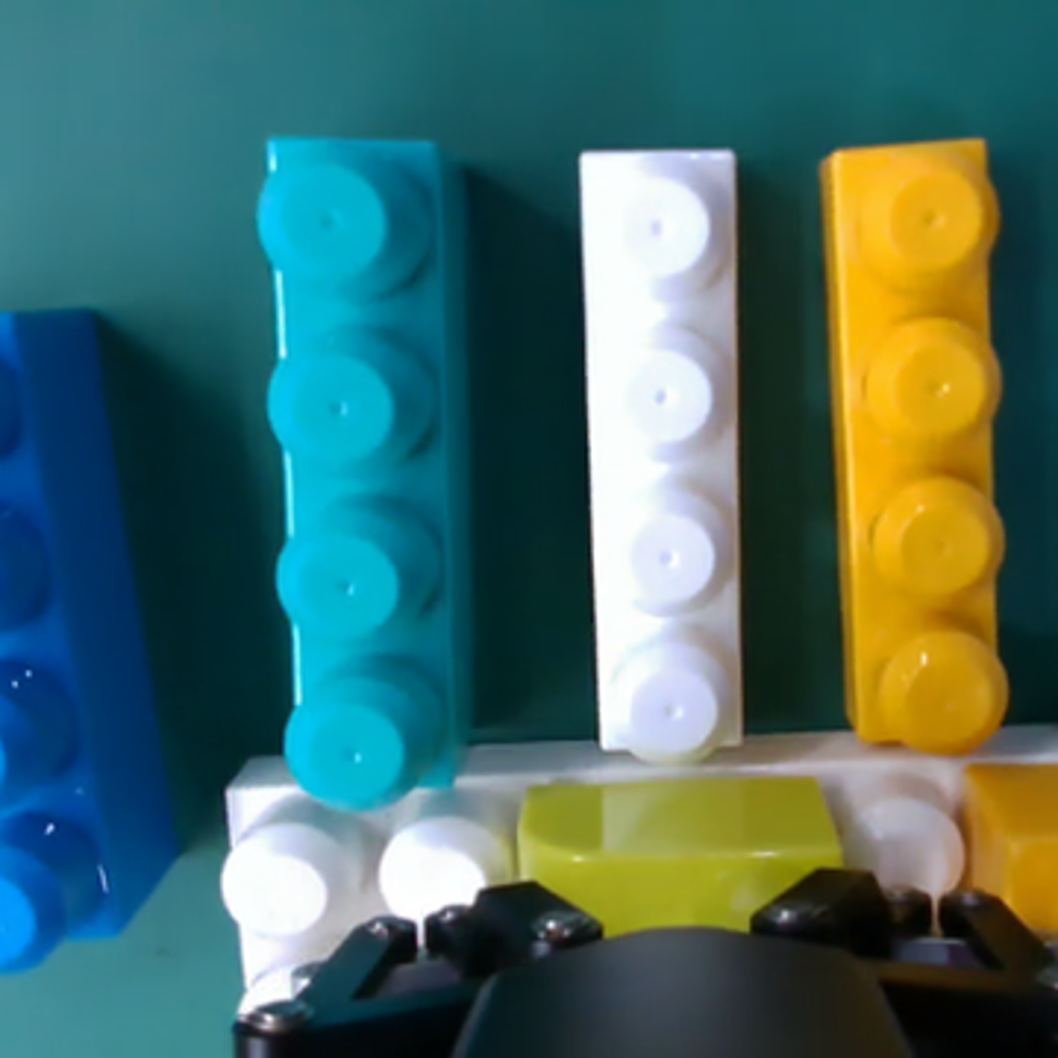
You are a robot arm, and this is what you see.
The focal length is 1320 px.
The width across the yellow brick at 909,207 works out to 0.03 m.
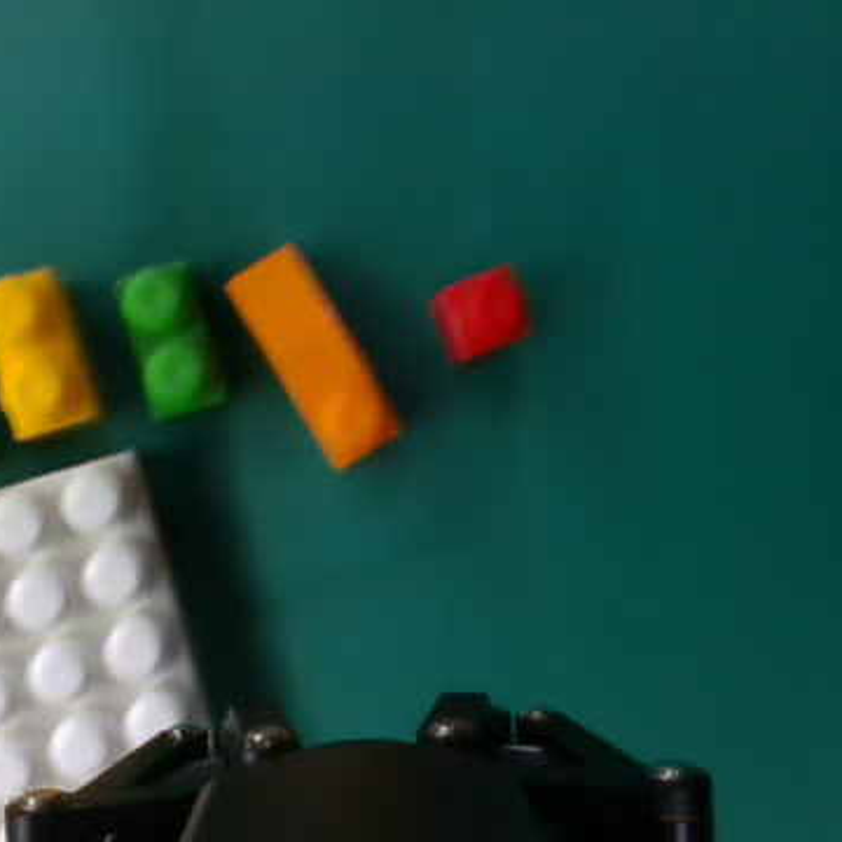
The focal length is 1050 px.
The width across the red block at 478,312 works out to 0.04 m.
